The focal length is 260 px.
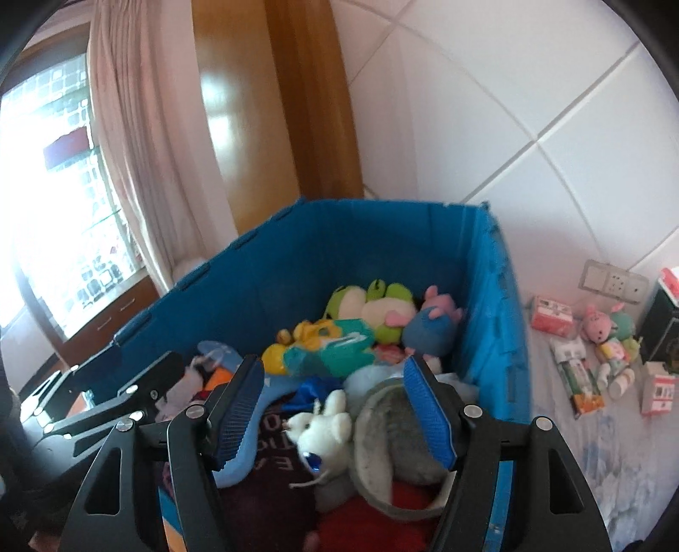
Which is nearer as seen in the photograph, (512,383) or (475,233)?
(512,383)

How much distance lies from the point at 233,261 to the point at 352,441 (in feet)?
1.087

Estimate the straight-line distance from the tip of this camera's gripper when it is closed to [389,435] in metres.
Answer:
0.068

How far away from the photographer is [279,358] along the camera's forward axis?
32.0 centimetres

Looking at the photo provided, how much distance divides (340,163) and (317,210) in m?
0.119

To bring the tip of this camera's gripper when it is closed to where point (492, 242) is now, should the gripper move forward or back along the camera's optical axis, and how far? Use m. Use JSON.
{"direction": "forward", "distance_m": 0.144}

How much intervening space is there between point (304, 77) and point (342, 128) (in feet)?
0.516

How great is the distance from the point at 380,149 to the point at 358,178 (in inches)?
3.82

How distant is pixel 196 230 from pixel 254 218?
0.714m

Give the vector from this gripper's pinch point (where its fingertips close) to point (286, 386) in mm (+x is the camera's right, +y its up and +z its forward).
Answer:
(-46, -53, 104)

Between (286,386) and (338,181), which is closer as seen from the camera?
(286,386)

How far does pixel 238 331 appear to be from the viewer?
15.92 inches

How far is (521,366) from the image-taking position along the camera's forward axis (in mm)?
134

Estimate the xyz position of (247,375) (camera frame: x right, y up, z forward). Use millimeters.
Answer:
(-33, -33, 94)

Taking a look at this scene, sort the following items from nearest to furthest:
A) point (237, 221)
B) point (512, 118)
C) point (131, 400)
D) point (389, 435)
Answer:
point (131, 400), point (389, 435), point (512, 118), point (237, 221)

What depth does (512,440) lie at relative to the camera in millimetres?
61

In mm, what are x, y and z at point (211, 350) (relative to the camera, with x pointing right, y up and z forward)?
(-161, -78, 314)

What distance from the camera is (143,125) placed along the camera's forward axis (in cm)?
76.5

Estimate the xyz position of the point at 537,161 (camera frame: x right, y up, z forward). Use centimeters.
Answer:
(43.9, 28.0, 37.9)

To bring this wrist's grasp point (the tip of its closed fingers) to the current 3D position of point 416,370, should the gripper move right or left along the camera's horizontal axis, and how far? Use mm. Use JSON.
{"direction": "right", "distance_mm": 33}

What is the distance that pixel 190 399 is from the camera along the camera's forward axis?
25.7 cm

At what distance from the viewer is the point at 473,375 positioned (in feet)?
0.688

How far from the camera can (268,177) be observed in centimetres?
59.6

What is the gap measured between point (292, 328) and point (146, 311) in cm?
30.4

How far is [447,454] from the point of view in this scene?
0.064 meters

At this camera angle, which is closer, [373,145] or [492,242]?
[492,242]

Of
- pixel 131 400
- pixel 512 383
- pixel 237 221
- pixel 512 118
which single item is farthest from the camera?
pixel 237 221
